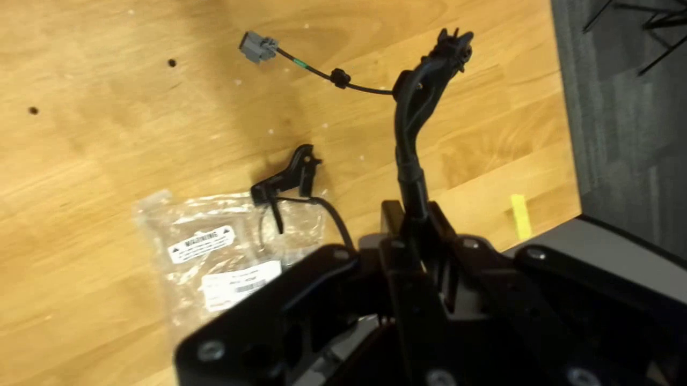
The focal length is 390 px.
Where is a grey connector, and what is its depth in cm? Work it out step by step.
Location: (258, 47)
Endpoints: (241, 42), (275, 55)
Size in the image = √((275 − 241)² + (55 − 42)²) = 36 px
Real size ≈ 4.2 cm
Distance from the camera = focal length × real size ÷ size in the image = 390 × 4.2 ÷ 36 = 45.5 cm
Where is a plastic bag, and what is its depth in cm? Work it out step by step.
Location: (223, 250)
Endpoints: (159, 270), (324, 220)
Size in the image = √((324 − 159)² + (270 − 220)²) = 172 px
Real size ≈ 23.1 cm
Distance from the camera = focal length × real size ÷ size in the image = 390 × 23.1 ÷ 172 = 52.4 cm
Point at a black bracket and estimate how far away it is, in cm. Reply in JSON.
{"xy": [297, 176], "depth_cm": 52.7}
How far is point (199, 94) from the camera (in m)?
0.489
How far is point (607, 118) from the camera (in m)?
1.628
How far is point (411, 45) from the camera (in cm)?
53.7
